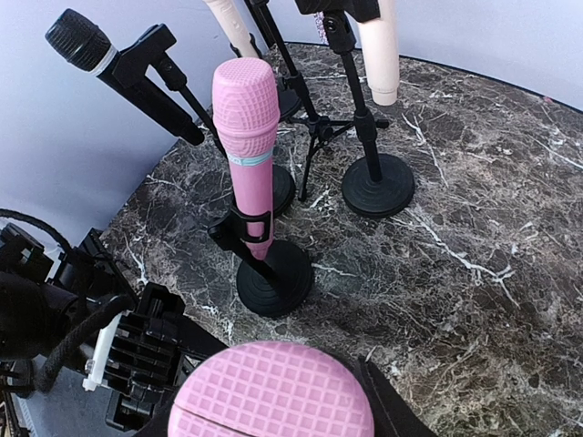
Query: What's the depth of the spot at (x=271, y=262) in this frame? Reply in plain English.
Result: I'd say 0.432 m.
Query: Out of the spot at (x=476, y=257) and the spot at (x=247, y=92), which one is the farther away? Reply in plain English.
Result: The spot at (x=476, y=257), by depth.
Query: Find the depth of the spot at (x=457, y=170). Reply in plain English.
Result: Maybe 0.411 m.
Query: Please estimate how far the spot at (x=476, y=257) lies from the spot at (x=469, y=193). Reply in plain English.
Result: 0.097 m
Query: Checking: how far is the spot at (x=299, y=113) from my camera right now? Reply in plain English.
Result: Around 0.595 m.
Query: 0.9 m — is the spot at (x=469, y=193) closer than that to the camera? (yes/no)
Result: yes
